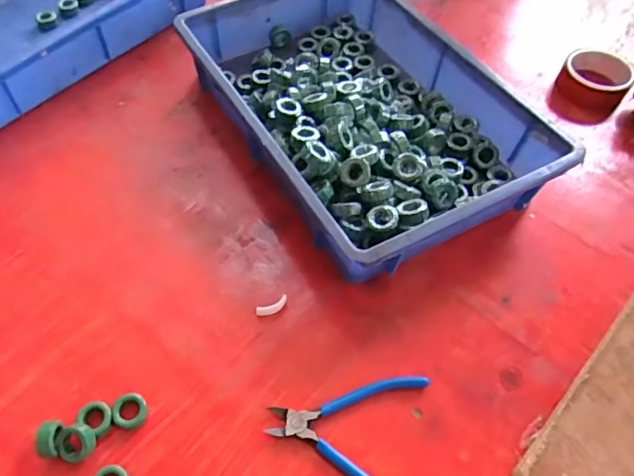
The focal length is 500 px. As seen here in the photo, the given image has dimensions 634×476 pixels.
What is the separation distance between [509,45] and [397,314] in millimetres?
511

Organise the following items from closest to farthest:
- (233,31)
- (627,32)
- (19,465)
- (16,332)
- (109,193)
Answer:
(19,465) → (16,332) → (109,193) → (233,31) → (627,32)

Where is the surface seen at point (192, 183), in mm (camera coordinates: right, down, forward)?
(-151, -64, 588)

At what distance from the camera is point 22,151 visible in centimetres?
60.4

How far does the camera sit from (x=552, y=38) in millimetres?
798

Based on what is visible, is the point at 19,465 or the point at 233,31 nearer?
the point at 19,465

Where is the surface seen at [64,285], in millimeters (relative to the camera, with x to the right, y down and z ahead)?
(-268, 50, 501)

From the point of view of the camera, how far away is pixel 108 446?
0.412 m

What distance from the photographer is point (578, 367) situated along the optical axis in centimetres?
49.1

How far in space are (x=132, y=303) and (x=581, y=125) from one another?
597mm

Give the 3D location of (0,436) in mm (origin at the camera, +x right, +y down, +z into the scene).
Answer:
(-283, 177, 409)

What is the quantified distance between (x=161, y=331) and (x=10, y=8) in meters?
0.621

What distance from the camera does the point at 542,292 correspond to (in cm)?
53.5

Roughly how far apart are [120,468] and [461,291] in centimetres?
36.9

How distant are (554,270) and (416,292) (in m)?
0.153

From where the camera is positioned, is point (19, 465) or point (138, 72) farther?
point (138, 72)

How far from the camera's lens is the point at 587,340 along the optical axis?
1.654 feet

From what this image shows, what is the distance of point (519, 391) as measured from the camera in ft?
1.552

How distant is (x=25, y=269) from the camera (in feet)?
1.665

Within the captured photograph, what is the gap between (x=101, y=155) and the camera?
606mm

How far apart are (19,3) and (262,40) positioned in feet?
1.313

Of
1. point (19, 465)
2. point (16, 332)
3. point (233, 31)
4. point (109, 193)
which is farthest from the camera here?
point (233, 31)

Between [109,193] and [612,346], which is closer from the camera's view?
[612,346]
